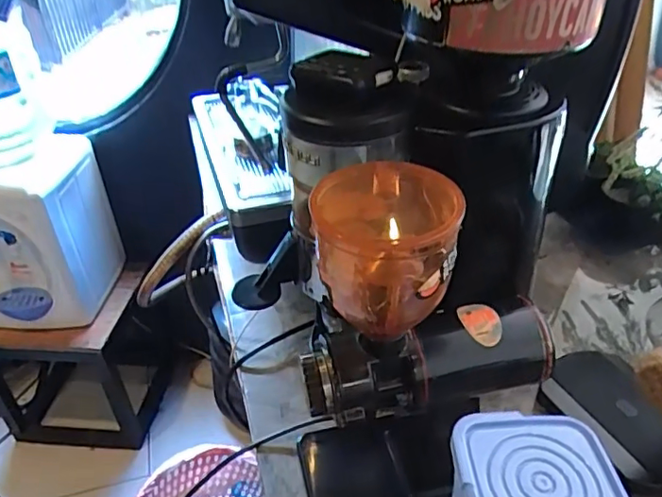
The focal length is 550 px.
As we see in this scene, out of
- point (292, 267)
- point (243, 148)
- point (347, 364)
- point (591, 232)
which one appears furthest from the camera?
point (591, 232)

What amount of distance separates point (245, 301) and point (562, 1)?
1.318ft

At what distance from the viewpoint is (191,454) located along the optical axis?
1.289 meters

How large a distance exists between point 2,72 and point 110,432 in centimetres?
110.0

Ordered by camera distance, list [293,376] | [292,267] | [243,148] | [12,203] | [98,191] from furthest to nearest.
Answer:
1. [98,191]
2. [12,203]
3. [243,148]
4. [293,376]
5. [292,267]

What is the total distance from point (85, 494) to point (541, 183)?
1594 millimetres

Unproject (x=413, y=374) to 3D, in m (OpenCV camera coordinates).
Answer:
(0.069, 0.107, 0.467)

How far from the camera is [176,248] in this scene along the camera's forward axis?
3.192 ft

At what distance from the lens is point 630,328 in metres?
0.988

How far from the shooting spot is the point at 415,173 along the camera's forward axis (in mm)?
400

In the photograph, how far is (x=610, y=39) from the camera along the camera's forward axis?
700 mm

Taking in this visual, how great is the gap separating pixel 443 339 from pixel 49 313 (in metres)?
1.217

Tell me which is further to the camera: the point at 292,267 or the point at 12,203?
the point at 12,203

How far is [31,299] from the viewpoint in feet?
4.486

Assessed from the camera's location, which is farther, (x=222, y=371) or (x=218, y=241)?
(x=222, y=371)

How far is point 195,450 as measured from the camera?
129.7 cm

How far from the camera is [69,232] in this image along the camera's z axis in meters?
1.311

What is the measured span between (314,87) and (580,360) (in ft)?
1.522

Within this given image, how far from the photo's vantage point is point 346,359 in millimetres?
457

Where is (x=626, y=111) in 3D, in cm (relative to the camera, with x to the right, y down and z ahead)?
(55.0, -25.6, 103.4)

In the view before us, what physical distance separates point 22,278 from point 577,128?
1.268 meters

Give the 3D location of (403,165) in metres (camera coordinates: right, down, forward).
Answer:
(0.053, -0.060, 0.402)

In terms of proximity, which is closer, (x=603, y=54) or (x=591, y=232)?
(x=603, y=54)
